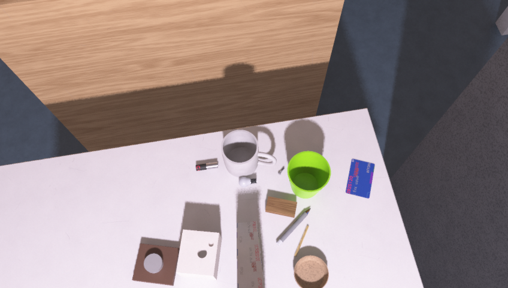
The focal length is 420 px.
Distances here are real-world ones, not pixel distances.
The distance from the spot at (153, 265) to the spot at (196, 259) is 10.0 centimetres.
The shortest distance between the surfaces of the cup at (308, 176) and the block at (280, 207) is 1.5 centimetres.
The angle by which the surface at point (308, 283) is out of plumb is 90 degrees.
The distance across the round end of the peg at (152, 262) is 3.8 centimetres.
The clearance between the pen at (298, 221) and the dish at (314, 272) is 5.1 centimetres.
